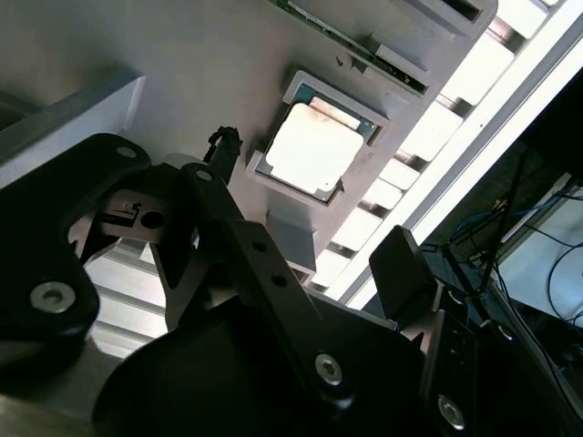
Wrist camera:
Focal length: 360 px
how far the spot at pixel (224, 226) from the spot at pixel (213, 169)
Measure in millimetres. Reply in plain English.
The segment joining the spot at pixel (224, 226) and the spot at pixel (213, 169) has a length of 32 mm.
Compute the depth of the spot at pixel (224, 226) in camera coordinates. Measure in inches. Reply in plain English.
The distance between the lens and the spot at pixel (224, 226) is 3.6 in.
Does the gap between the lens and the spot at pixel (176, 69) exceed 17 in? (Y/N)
N
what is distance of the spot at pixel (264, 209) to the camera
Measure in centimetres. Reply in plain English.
The distance from the camera to the spot at pixel (264, 209) is 23.3 cm.
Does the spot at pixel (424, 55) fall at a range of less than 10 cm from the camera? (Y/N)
N
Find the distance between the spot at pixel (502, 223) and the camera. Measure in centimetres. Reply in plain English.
The spot at pixel (502, 223) has a depth from the camera of 105.2 cm.
